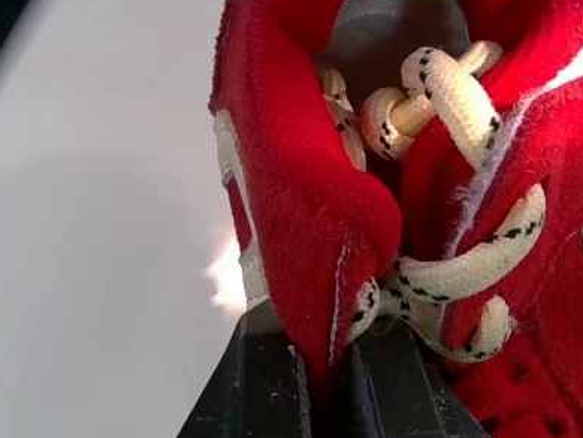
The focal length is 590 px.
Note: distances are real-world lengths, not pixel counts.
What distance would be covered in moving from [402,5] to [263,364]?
57 mm

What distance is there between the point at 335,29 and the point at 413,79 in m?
0.014

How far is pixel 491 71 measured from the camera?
0.281 ft

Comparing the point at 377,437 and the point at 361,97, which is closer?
the point at 377,437

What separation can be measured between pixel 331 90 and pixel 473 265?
32mm

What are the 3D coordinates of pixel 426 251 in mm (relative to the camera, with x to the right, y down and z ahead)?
(18, 4, 79)

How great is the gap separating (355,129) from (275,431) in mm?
46

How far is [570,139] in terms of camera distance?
7.8 centimetres

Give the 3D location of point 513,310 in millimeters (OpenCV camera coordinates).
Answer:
(30, 13, 82)

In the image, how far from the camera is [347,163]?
0.236ft

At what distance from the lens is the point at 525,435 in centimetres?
8.2

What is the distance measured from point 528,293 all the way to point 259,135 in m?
0.043

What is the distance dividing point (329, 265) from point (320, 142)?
15 mm

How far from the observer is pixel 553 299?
90 mm

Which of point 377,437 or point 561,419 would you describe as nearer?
point 377,437

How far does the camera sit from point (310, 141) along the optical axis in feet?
0.238

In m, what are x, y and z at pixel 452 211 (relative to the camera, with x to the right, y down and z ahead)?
(0.020, -0.001, 0.077)

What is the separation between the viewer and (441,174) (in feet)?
0.260

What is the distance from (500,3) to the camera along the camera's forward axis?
8.9cm

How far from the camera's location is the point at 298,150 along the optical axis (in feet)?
0.234
